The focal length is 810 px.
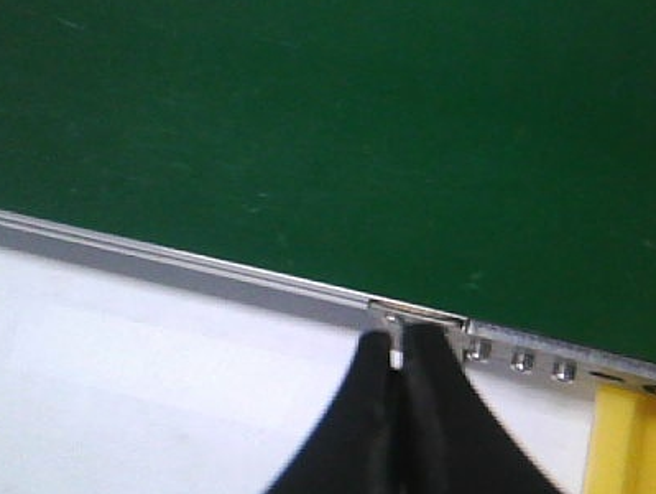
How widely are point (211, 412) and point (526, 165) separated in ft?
0.532

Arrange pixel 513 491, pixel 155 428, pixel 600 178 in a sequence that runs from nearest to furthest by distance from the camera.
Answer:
pixel 513 491 < pixel 600 178 < pixel 155 428

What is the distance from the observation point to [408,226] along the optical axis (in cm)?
28.1

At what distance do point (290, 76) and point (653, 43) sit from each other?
136mm

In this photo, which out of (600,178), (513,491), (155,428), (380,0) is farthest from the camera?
(155,428)

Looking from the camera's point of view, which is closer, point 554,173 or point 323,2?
point 554,173

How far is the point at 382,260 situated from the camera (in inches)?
10.95

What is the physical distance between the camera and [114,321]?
0.359 metres

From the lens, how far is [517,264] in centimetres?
27.1

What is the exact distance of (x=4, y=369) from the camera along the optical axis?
14.14 inches

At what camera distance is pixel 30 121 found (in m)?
0.313

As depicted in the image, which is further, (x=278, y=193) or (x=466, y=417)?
(x=278, y=193)

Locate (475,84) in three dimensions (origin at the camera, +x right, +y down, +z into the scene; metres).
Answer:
(0.055, -0.060, 0.293)

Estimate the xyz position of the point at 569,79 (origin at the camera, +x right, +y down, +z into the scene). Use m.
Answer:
(0.089, -0.061, 0.288)

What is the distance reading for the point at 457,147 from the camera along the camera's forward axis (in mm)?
287

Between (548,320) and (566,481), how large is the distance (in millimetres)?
85

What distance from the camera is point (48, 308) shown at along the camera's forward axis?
0.365 metres

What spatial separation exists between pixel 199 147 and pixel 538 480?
0.241 m

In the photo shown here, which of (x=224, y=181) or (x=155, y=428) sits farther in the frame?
(x=155, y=428)

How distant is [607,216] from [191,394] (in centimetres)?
18.2

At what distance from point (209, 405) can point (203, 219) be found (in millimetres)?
89

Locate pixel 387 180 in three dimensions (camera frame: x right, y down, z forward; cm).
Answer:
(2.1, -2.4, 28.7)

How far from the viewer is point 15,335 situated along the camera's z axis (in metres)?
0.363
